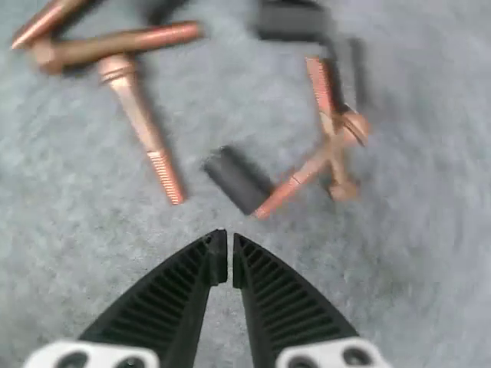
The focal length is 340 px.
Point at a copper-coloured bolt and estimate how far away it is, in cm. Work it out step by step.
Pixel: (116, 69)
Edge pixels: (110, 56), (182, 201)
Span in pixels = sqrt((182 - 110)^2 + (201 - 56)^2) = 162 px
Real span: about 7.5 cm
Depth = focal length * real span / span in pixels = 340 * 7.5 / 162 = 15.7 cm
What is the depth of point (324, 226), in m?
0.20
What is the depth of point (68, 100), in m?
0.17
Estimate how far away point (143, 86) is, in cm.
17.4
